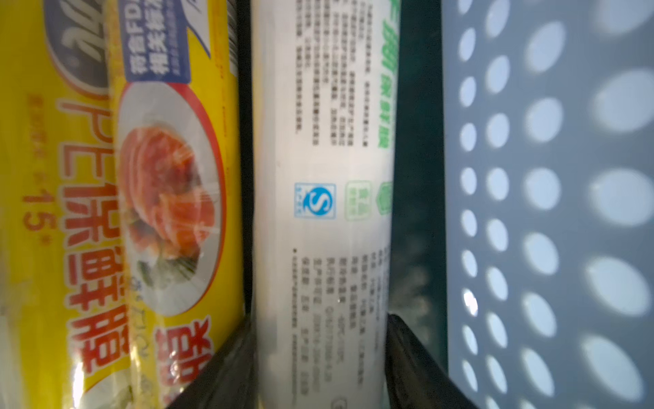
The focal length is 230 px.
<question>What is the true 3D distance from the white roll at pixel column 318, row 212 to the point at column 309, row 368?
(1) 5 cm
(2) 8 cm</question>
<answer>1</answer>
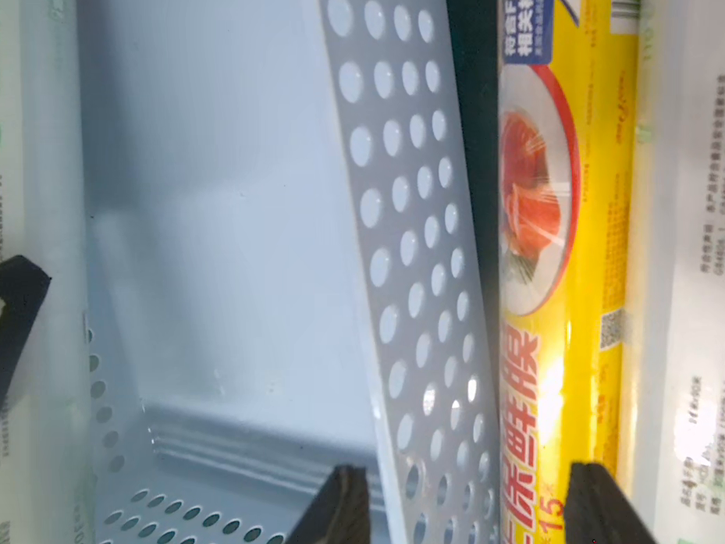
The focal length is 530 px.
<question>What is the true 3D distance from the point at column 346, row 411 to the point at column 23, row 138?
(1) 34 cm
(2) 17 cm
(3) 9 cm</question>
<answer>2</answer>
